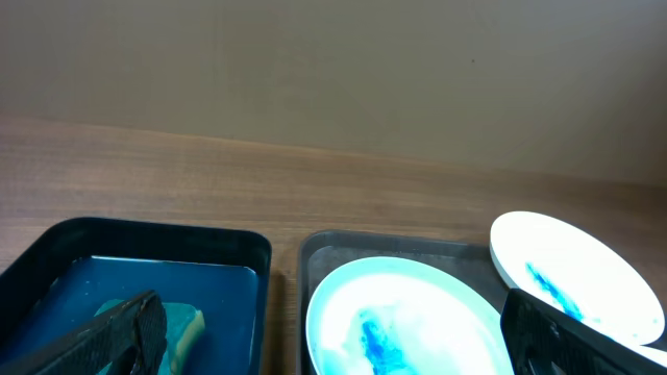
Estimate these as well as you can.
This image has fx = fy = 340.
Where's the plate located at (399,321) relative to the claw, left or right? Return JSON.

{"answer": "right"}

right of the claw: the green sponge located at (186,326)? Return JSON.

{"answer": false}

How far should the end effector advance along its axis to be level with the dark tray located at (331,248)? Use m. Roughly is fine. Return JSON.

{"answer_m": 0.24}

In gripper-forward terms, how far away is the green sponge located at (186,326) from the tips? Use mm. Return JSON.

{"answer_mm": 97}

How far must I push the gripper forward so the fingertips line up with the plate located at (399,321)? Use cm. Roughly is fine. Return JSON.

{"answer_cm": 15}

